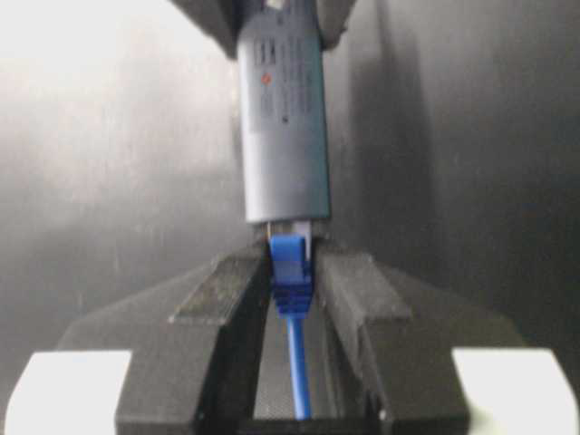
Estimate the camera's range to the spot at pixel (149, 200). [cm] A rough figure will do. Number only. 24
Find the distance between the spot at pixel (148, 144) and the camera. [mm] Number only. 242
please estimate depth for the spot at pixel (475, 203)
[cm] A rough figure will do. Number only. 22
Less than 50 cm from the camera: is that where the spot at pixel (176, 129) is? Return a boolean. True
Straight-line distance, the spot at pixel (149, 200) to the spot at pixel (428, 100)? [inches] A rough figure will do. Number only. 5
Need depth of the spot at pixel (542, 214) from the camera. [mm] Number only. 212
